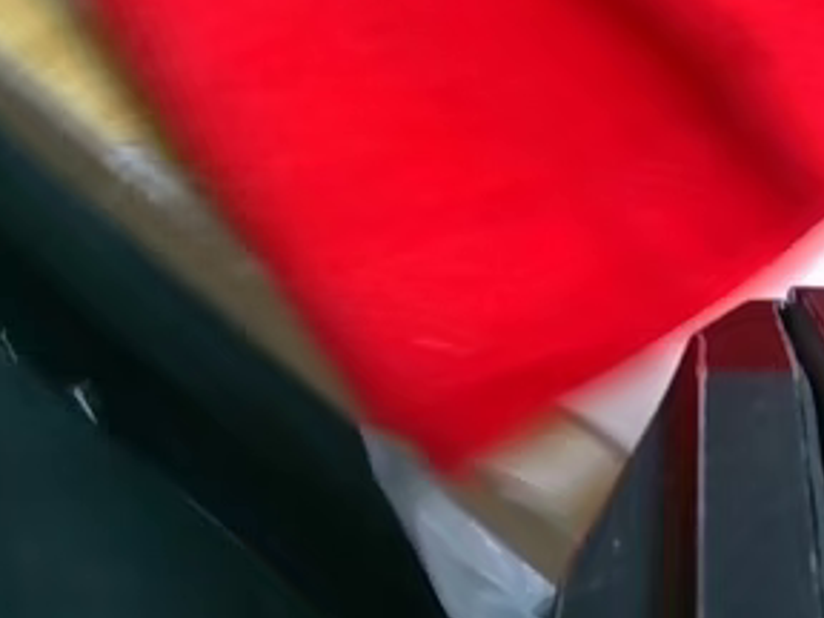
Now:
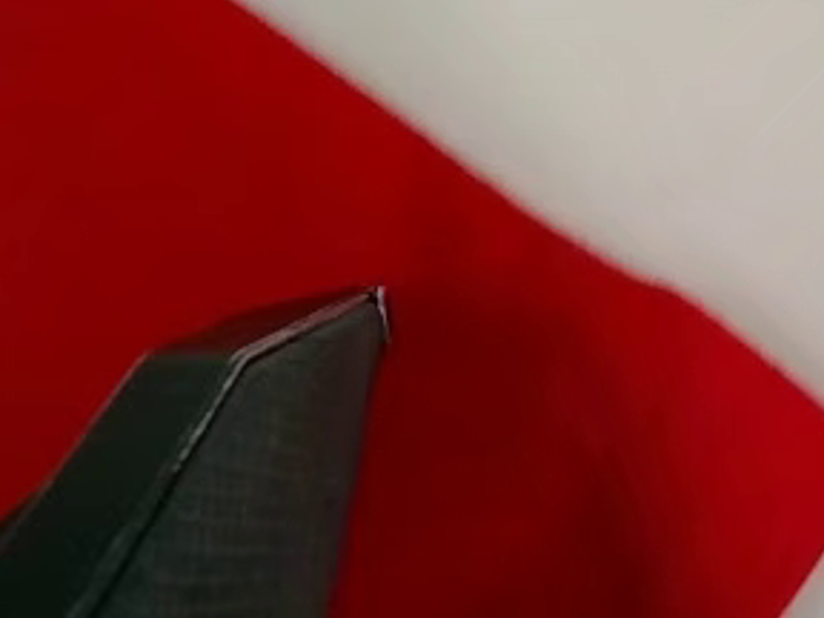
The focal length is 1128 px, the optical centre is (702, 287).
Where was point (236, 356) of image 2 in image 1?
on the gripper
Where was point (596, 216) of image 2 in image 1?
out of view
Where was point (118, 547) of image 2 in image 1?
on the gripper
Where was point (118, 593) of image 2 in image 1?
on the gripper
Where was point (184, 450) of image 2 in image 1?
on the gripper
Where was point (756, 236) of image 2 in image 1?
out of view
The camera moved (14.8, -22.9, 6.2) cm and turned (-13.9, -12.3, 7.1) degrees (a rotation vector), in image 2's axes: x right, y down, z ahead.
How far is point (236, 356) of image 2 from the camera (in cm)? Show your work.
In image 1: it moves with the camera, so can't triangulate
Depth ≈ 7.0 cm
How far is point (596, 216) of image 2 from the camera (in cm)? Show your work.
In image 1: out of view, so can't triangulate
Depth ≈ 11.0 cm
